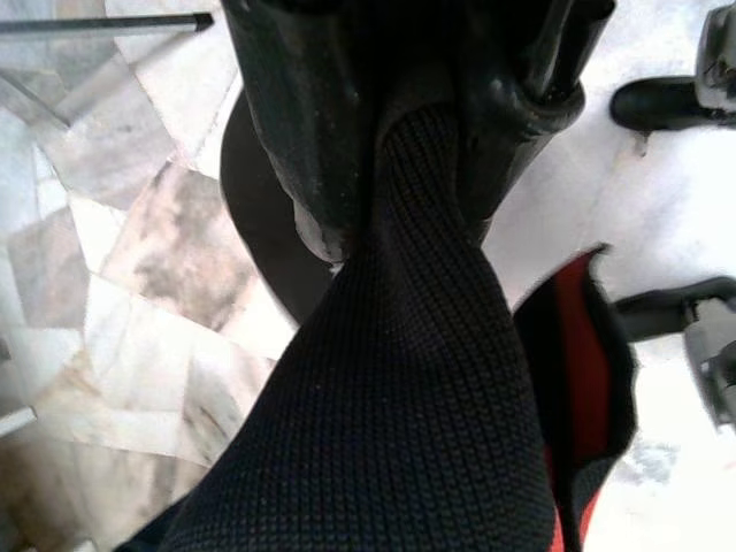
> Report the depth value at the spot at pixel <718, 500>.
Around 0.753 m.
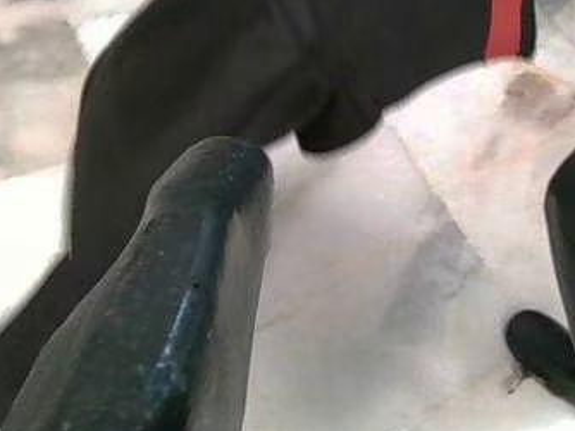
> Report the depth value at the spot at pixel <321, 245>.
Around 0.867 m.
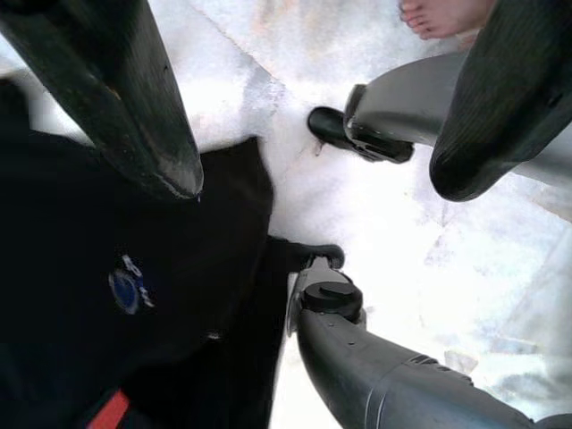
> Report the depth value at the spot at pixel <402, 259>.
Around 0.697 m.
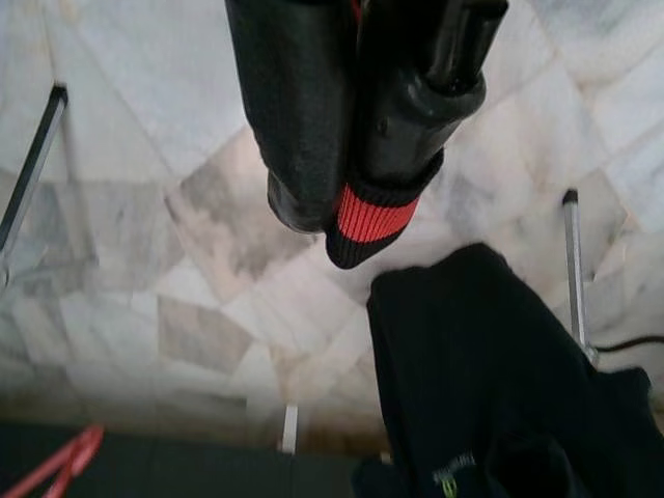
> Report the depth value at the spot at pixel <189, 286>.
Around 0.888 m.
